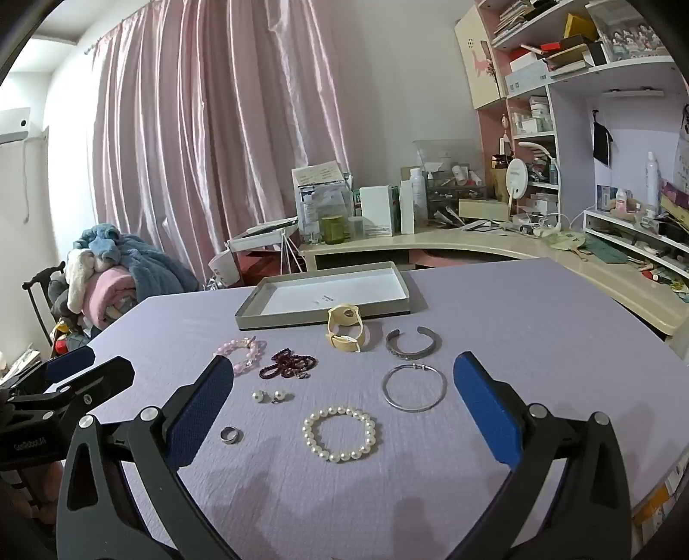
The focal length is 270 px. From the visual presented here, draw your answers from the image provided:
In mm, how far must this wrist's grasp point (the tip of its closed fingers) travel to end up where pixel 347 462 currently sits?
139

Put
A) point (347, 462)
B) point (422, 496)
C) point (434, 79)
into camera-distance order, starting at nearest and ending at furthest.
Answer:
point (422, 496) → point (347, 462) → point (434, 79)

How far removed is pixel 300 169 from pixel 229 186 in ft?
1.341

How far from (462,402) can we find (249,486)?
22.2 centimetres

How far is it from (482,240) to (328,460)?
82.3cm

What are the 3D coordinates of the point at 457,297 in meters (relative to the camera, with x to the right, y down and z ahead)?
(0.202, 0.031, 0.441)

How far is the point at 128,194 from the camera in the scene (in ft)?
3.654

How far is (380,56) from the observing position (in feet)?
3.189

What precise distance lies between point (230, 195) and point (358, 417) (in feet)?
3.991

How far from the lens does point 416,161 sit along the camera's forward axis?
1169mm

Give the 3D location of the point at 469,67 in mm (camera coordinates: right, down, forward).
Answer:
(641, -1089, 917)

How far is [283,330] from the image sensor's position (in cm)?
42.3

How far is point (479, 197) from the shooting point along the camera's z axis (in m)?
1.063

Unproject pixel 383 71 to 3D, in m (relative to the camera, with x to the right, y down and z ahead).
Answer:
(0.197, -1.028, 1.004)

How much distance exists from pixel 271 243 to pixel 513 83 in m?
1.186

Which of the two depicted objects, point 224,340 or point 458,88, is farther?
point 458,88

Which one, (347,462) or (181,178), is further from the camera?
(181,178)

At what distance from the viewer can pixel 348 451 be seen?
0.672 feet

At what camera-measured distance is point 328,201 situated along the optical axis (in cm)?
94.6

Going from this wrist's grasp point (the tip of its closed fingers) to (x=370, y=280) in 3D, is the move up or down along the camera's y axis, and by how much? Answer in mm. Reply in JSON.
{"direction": "up", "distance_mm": 35}

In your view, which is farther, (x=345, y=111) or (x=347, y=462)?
(x=345, y=111)

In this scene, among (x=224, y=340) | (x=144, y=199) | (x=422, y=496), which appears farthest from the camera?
(x=144, y=199)

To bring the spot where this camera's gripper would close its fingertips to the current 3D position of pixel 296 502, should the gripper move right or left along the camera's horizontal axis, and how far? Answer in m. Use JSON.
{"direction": "left", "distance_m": 0.039}

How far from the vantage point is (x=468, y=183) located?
3.511 ft

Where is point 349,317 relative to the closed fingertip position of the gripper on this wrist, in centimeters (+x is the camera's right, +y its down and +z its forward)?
(0.7, 1.9, 26.9)

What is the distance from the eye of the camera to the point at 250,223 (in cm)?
125.4

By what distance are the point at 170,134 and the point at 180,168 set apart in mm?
216
